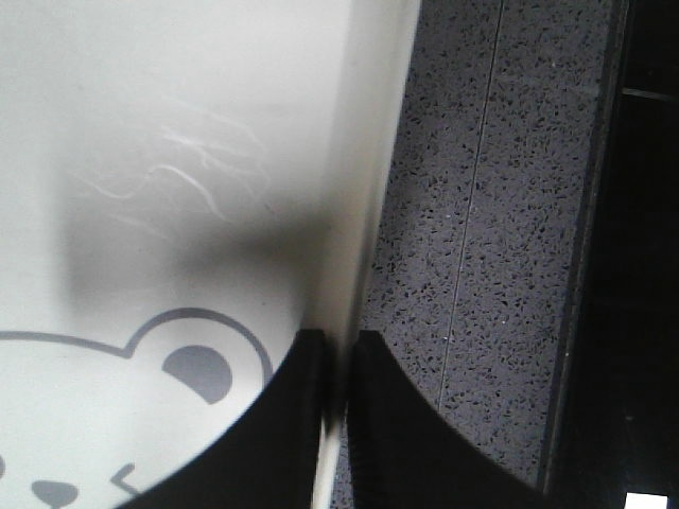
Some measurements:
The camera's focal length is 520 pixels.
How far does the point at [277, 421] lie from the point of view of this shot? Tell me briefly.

Approximately 79 millimeters.

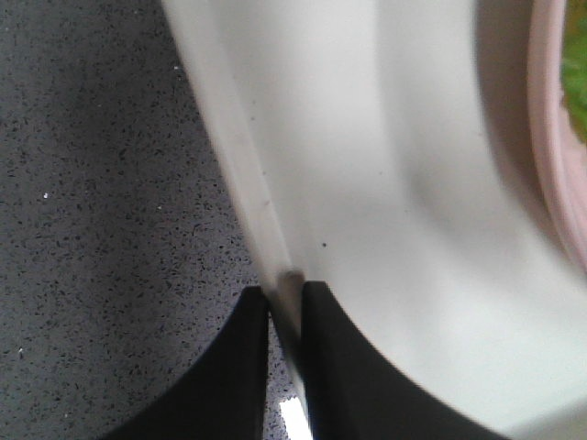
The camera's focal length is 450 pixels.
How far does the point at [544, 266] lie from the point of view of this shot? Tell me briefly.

Approximately 143 millimeters.

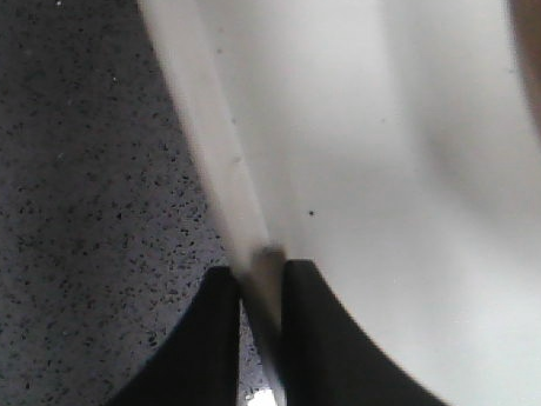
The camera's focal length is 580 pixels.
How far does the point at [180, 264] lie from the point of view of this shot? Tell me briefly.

Approximately 258 millimeters.

